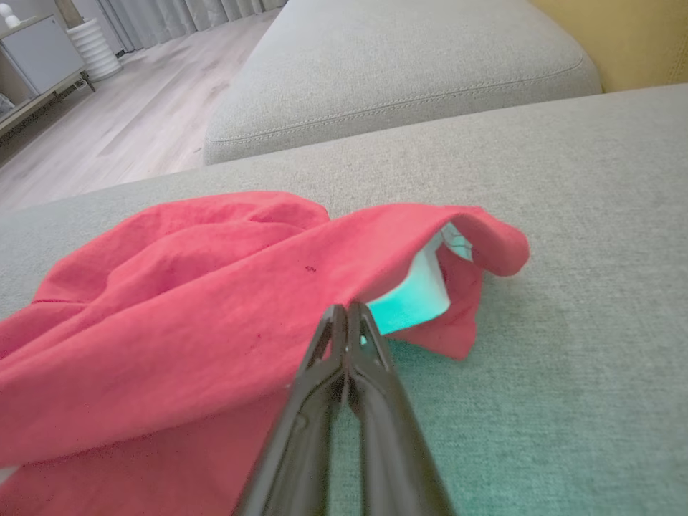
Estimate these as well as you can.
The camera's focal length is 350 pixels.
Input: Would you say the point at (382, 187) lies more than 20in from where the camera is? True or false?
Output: False
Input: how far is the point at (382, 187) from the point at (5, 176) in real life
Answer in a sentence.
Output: The estimated distance from the point at (382, 187) to the point at (5, 176) is 91.9in.
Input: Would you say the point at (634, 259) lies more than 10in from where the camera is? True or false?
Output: False
